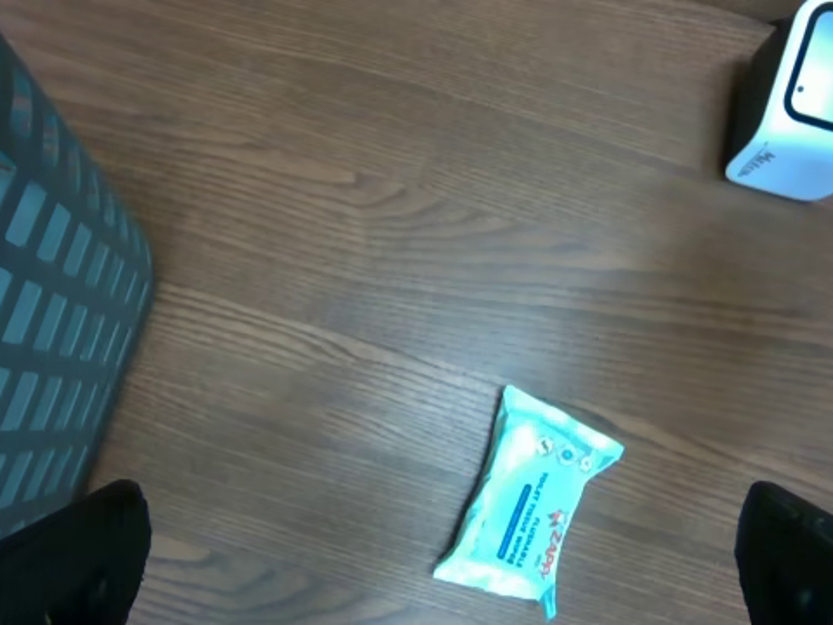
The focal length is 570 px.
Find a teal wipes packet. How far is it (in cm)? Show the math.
Pixel: (549, 452)
Opposite edges: (497, 592), (566, 414)
Span in pixels = sqrt((566 - 497)**2 + (592 - 414)**2) = 191 px
Physical span ~ 12.3 cm
Distance from the camera = focal length * physical span / span in pixels = 570 * 12.3 / 191 = 36.7 cm
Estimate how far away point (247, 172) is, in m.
0.423
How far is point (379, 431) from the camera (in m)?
0.392
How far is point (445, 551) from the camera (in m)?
0.379
